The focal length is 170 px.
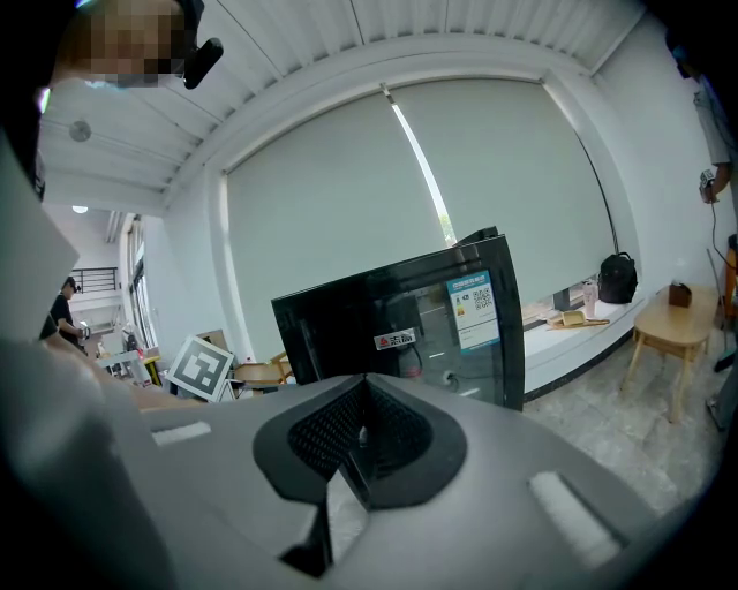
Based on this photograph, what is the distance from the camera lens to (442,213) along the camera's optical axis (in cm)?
102.9

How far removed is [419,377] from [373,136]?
5.056 ft

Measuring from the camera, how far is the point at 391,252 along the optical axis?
111.8cm

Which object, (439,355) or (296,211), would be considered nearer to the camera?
(439,355)

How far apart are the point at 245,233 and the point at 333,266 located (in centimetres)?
96.9

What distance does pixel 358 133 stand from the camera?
3.577 feet

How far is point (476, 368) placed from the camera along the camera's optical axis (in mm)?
247

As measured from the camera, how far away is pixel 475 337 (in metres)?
0.24

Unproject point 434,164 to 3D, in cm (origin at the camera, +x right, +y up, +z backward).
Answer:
(46.2, 87.1, -100.6)

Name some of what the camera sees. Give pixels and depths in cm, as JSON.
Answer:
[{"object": "black fridge", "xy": [398, 323], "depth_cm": 25.7}]

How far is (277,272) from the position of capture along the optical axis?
1.31m

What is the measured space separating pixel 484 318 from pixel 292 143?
73.64 inches

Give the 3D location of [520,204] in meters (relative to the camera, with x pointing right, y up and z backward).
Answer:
(1.063, 0.595, -0.903)

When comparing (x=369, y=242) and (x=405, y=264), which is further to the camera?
(x=369, y=242)

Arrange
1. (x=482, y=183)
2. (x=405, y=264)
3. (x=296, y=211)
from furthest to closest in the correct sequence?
1. (x=296, y=211)
2. (x=482, y=183)
3. (x=405, y=264)

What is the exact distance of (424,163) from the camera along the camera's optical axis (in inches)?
39.99

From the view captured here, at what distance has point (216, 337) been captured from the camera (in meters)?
1.28

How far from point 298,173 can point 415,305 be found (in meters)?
1.51
